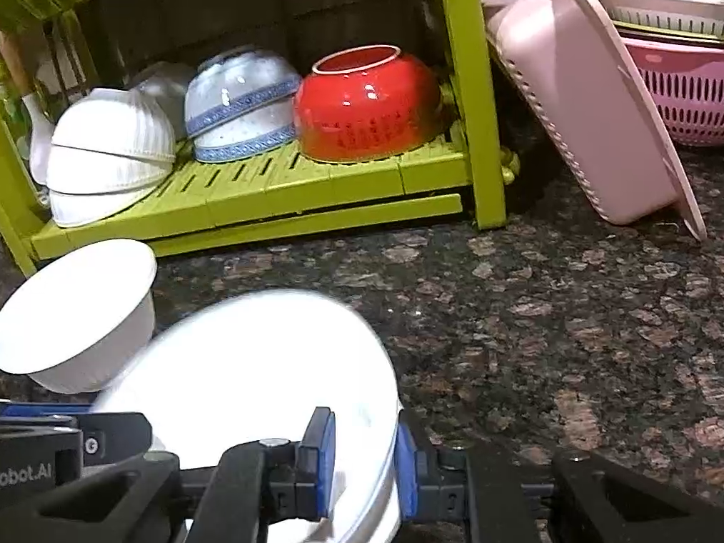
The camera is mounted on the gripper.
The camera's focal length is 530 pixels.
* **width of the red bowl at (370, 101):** 11 cm
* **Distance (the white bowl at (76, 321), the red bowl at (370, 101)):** 26 cm
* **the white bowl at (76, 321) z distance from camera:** 34 cm
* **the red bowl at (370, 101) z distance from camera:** 35 cm
